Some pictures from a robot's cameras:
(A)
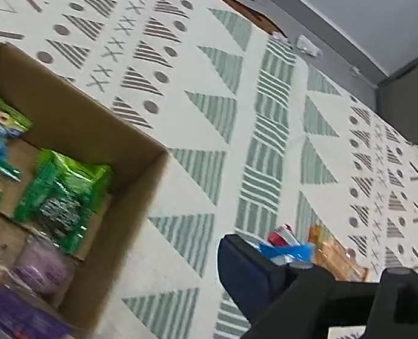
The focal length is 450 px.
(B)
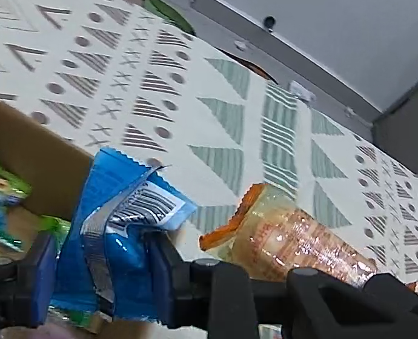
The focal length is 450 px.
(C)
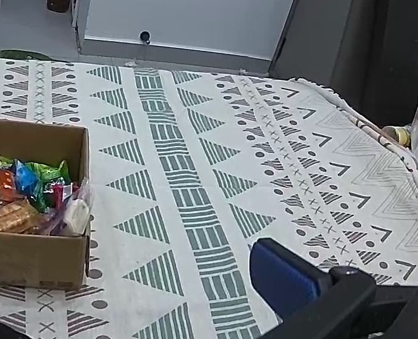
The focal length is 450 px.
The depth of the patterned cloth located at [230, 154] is 31 inches.
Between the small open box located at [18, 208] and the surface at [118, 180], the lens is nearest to the small open box located at [18, 208].
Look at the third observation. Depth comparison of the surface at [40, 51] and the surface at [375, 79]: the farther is the surface at [40, 51].
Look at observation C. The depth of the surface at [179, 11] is 72 inches.
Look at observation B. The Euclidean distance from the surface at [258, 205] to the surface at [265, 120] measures 16 inches.
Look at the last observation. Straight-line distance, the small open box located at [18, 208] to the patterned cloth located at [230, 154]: 16 inches.
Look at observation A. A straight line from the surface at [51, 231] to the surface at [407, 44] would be 67 inches long.
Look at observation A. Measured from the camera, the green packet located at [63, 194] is 13 inches away.
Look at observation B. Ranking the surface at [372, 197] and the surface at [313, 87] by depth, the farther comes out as the surface at [313, 87].
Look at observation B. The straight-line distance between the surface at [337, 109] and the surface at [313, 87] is 5 inches.
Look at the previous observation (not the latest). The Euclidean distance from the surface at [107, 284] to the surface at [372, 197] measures 22 inches.
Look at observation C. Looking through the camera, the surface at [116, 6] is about 68 inches away.
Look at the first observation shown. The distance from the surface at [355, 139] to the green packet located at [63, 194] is 19 inches.
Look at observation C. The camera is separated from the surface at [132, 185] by 26 inches.
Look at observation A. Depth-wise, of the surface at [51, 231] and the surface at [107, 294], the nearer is the surface at [107, 294].
